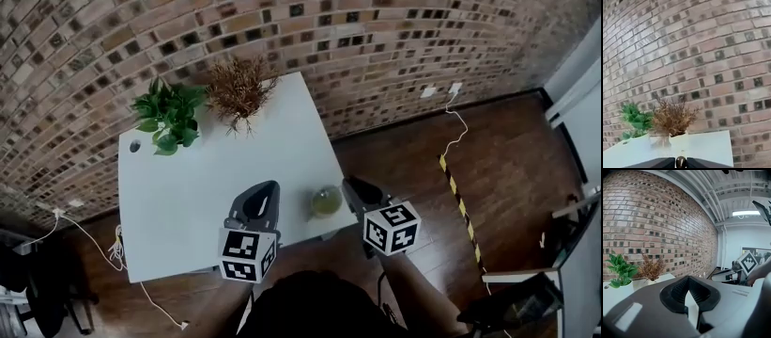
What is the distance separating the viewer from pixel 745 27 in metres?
0.526

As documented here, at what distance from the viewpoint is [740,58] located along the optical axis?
53.8 cm

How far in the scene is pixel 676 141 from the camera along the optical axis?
1.431ft

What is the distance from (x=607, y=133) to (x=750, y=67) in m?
1.281

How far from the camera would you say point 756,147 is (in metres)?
0.495

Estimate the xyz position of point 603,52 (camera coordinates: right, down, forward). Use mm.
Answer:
(-734, -306, 842)

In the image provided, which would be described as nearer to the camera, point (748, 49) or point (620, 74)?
point (748, 49)

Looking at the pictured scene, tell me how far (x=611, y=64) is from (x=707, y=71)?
2.516 ft

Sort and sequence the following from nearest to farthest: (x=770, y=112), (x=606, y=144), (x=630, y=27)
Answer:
(x=770, y=112), (x=630, y=27), (x=606, y=144)

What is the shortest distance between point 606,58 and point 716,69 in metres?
0.884

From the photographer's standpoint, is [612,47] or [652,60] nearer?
[652,60]

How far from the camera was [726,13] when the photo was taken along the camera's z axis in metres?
0.557

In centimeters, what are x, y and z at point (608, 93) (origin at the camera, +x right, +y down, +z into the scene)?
(-67.8, 5.6, 82.6)

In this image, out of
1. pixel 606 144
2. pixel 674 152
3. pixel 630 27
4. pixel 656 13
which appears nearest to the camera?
pixel 674 152

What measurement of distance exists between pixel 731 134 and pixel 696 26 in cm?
62.8

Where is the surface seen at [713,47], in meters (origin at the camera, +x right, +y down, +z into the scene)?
(0.139, -0.193, 0.577)

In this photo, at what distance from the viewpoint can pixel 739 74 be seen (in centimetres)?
53.9

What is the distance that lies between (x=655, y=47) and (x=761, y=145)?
2.819 ft

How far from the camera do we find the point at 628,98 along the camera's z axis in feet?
2.468

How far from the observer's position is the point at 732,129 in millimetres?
543

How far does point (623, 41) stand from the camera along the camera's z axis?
0.765m

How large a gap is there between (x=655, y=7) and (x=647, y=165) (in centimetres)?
86.8

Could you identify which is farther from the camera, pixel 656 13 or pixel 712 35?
pixel 656 13
